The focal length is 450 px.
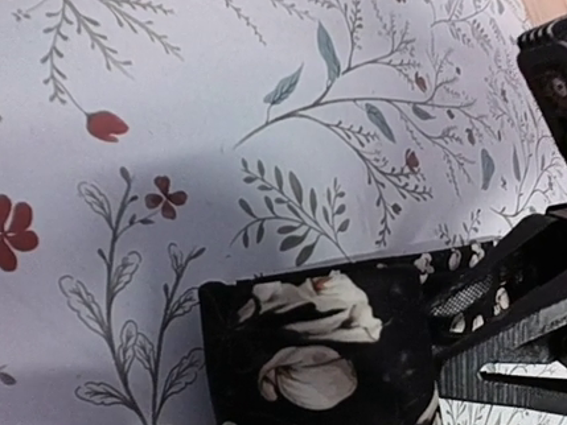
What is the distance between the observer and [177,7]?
13.8 centimetres

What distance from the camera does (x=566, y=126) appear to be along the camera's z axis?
0.135m

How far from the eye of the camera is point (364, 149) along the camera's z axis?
0.187 m

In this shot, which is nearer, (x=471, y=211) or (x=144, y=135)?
(x=144, y=135)

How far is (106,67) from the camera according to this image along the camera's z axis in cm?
11.9

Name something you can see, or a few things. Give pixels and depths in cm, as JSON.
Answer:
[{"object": "roll", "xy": [317, 392], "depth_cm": 9.2}]

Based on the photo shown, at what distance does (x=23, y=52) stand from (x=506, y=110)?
327 millimetres

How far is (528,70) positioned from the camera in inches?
5.42

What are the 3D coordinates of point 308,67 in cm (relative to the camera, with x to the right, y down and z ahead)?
(0.9, -5.8, 17.4)

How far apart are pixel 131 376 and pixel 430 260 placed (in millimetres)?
136

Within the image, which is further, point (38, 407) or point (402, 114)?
point (402, 114)

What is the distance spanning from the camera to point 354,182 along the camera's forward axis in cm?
17.9

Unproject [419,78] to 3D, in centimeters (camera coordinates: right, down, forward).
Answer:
(7.3, -7.4, 23.2)

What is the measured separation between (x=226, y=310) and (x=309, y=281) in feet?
0.068

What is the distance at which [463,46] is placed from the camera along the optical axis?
0.933ft

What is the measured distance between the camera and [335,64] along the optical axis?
7.31 inches

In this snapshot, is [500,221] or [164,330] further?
[500,221]

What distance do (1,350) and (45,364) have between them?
0.011m
